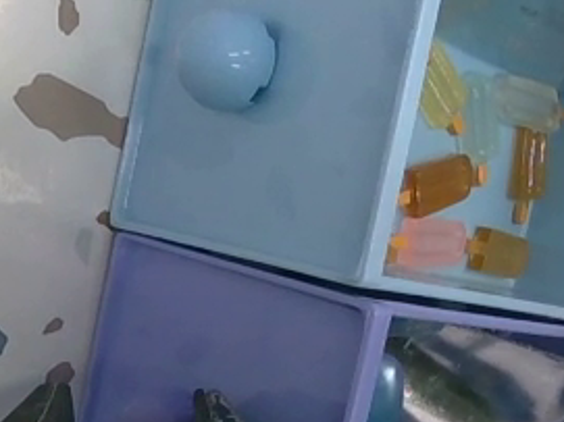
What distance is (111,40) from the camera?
7.00 inches

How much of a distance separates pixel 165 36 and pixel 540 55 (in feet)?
0.36

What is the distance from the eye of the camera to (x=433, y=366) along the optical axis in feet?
0.74

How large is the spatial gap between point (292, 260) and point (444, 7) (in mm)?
97

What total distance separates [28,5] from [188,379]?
0.08 m

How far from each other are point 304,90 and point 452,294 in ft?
0.14

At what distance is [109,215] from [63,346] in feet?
0.10

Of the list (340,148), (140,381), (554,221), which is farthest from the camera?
(554,221)

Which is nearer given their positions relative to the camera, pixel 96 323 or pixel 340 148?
pixel 340 148

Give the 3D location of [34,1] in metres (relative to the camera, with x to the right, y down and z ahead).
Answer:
(-0.051, -0.043, 0.165)

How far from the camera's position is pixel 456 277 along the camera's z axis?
0.26 meters

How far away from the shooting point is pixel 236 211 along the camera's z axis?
0.491 feet

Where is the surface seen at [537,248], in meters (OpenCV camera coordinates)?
(0.085, 0.013, 0.285)

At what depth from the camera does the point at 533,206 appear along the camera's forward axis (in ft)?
0.94

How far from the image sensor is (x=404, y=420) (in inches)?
8.62

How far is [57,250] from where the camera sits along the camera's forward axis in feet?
0.57

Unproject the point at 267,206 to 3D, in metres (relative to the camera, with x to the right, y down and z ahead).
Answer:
(-0.003, -0.001, 0.143)

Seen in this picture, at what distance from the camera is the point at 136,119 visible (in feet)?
0.59

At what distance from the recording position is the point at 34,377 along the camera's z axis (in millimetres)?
172

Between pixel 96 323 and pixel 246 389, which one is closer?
pixel 246 389

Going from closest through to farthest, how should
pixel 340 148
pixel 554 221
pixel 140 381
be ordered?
pixel 340 148
pixel 140 381
pixel 554 221

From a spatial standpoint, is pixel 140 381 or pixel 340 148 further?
pixel 140 381

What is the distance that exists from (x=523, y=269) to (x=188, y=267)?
0.16m
